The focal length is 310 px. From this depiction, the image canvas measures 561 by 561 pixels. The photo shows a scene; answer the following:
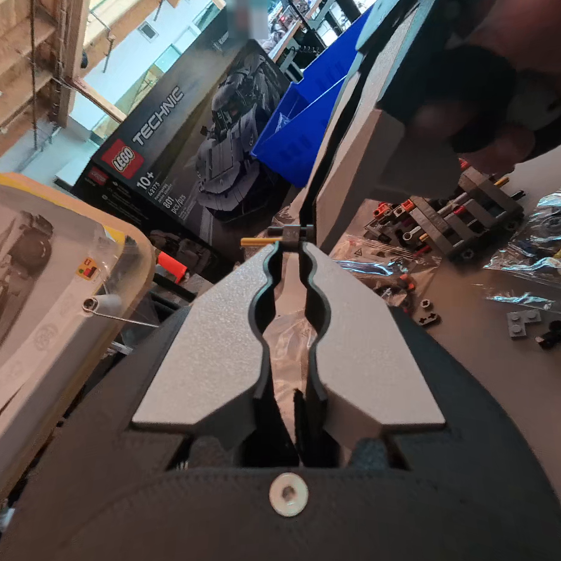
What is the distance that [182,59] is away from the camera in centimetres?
48.0

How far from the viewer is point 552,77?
0.134 meters

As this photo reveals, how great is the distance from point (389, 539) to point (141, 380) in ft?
0.189

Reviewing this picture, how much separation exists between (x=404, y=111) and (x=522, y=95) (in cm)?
6.6

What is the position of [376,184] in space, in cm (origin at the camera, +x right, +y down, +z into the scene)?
(4.3, -4.3, 13.7)

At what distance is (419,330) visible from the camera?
0.277 feet

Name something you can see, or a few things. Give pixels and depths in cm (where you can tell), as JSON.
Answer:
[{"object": "grey table", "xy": [523, 409], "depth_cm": 15.8}, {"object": "small grey connector", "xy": [291, 233], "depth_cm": 14.6}, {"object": "yellow axle", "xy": [257, 241]}, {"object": "partly built grey assembly", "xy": [463, 216], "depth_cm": 23.1}]

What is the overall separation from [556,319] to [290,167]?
0.422 meters

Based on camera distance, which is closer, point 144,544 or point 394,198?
point 144,544

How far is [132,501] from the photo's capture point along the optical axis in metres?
0.050

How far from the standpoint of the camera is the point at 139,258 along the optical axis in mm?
278

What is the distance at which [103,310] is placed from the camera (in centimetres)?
24.7

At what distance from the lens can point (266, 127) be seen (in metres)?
0.543

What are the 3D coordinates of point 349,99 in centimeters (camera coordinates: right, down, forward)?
(3.5, -9.2, 15.7)

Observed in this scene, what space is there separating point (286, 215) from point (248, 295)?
35.1cm

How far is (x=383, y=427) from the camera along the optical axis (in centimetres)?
6.2

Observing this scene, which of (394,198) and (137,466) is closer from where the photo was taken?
(137,466)
